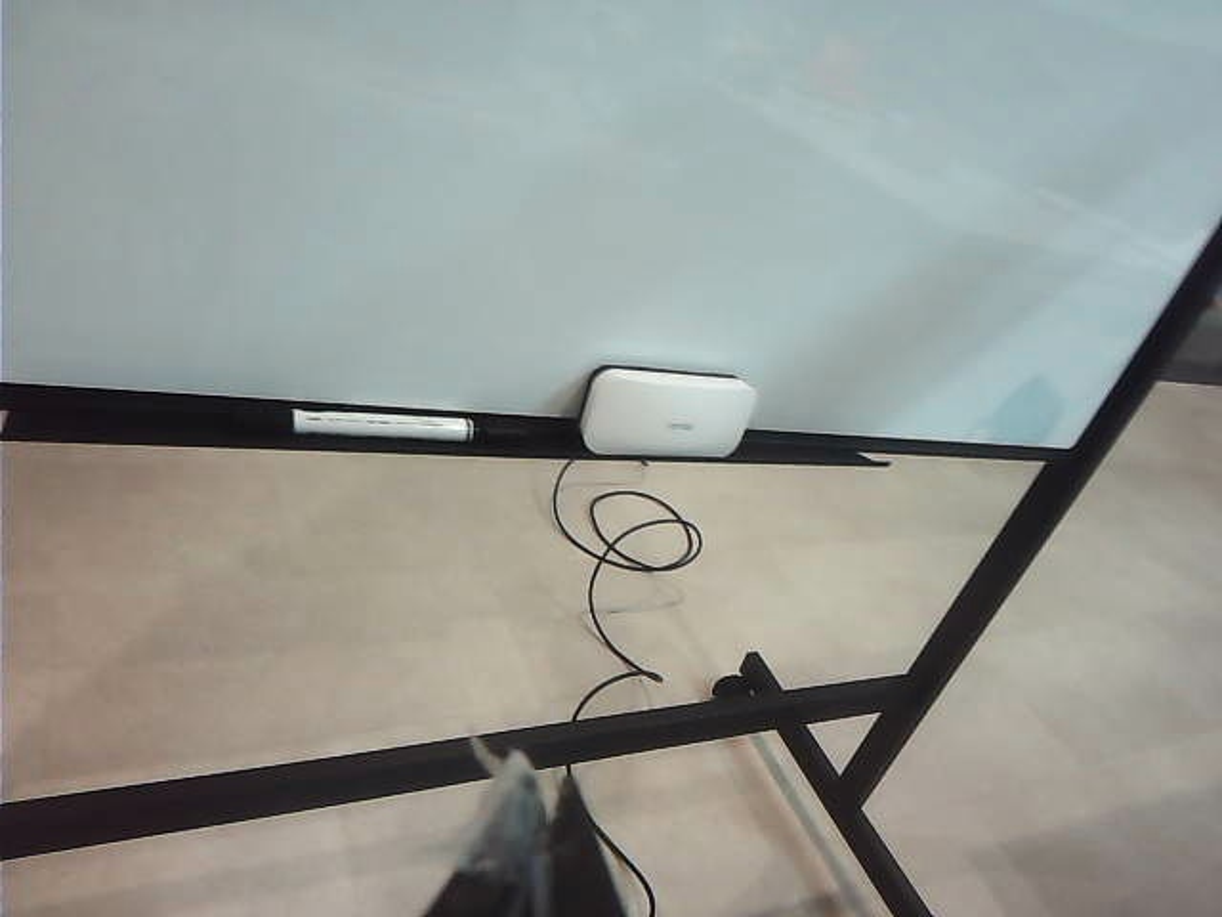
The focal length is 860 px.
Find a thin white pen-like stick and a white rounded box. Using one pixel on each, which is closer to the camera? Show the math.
Thin white pen-like stick: pixel (384, 423), depth: about 53.1 cm
White rounded box: pixel (667, 413), depth: about 59.5 cm
Comparison: 53.1 < 59.5
Closer: thin white pen-like stick
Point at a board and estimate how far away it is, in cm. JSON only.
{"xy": [480, 191], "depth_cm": 48.3}
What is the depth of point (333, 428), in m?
0.52
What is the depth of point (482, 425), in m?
0.57
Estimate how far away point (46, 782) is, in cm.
97.1
